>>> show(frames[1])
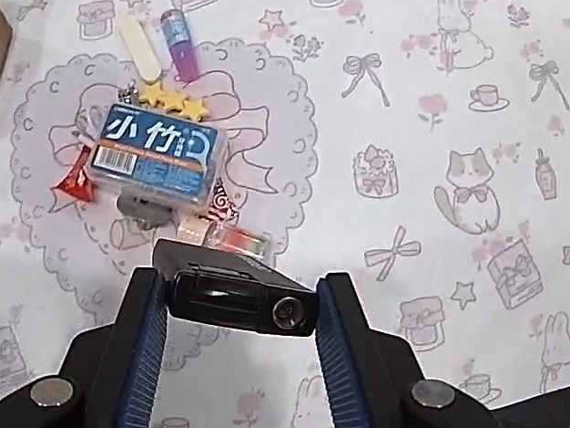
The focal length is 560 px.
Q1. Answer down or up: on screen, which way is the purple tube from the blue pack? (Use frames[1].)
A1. Up.

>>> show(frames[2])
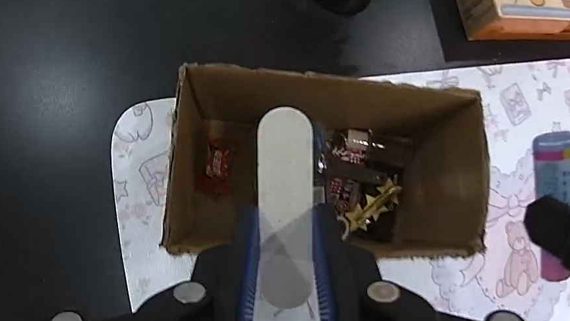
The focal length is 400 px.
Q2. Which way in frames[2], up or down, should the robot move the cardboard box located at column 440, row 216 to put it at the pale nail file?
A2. Up.

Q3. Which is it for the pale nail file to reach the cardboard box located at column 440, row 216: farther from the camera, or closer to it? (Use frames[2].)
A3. Farther.

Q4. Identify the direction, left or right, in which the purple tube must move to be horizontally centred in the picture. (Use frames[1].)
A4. Right.

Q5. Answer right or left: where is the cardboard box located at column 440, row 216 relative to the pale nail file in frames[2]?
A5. Right.

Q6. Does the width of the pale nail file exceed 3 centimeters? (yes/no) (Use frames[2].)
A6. No.

